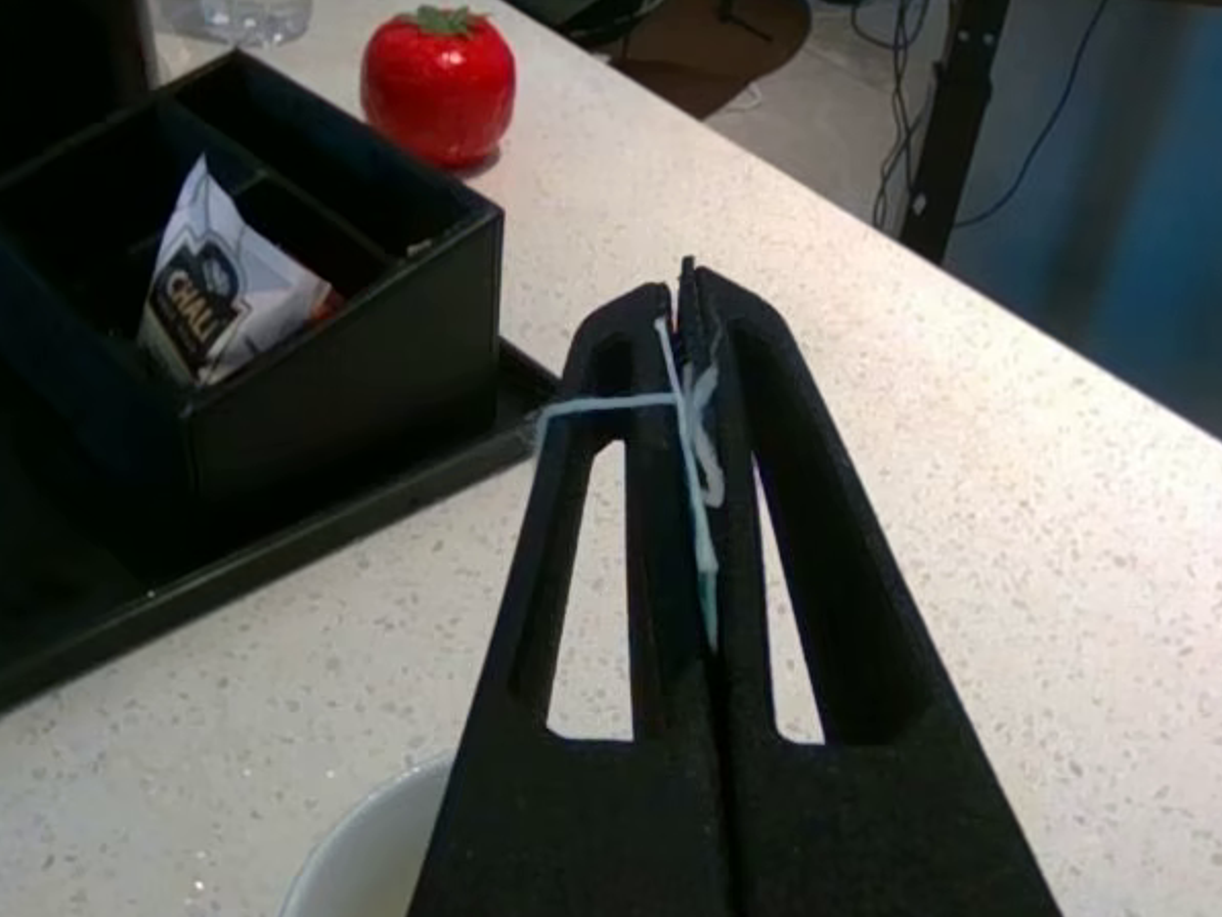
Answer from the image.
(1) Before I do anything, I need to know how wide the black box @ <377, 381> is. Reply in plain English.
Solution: The black box @ <377, 381> is approximately 157 mm in width.
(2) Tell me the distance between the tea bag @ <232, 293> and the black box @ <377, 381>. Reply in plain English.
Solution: Measured in 3D, the distance from the tea bag @ <232, 293> to the black box @ <377, 381> is 53 mm.
